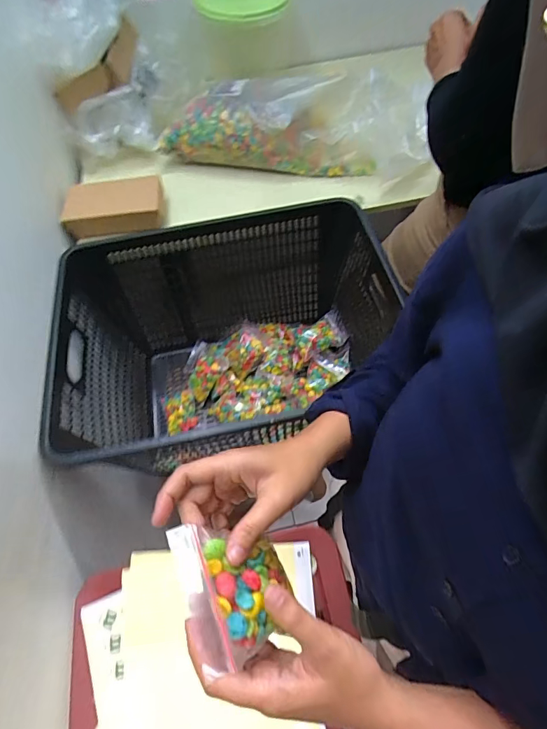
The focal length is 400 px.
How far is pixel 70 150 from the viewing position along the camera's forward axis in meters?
0.867

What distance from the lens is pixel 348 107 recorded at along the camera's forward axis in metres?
0.795

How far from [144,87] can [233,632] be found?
1029 mm

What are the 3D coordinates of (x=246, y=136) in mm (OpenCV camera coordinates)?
(-57, -481, 842)

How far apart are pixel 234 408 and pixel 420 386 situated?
612mm

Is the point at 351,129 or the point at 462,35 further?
the point at 351,129

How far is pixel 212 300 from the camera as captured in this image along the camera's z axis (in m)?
0.930

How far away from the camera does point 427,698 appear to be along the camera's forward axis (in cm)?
24.7

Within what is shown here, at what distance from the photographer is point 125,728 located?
48.9 cm

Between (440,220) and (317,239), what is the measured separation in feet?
0.833

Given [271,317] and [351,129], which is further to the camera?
[271,317]

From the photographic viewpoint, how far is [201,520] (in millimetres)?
279

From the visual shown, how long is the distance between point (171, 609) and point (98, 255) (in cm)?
61.3

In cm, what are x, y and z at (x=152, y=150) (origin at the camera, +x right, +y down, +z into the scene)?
(-27.3, -48.2, 89.4)

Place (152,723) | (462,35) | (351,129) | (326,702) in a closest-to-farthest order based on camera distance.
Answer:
1. (326,702)
2. (152,723)
3. (462,35)
4. (351,129)

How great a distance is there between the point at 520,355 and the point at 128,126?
95.0 centimetres

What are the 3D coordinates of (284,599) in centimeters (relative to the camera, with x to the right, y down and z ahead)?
(0.6, 13.9, 23.6)

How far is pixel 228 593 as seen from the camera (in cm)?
24.9

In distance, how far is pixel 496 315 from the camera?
21.9cm

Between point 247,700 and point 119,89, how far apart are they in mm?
1058

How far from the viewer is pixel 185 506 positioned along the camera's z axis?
0.921 ft

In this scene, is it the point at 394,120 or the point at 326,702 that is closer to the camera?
the point at 326,702

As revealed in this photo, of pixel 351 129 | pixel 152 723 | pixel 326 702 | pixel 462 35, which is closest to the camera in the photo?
pixel 326 702
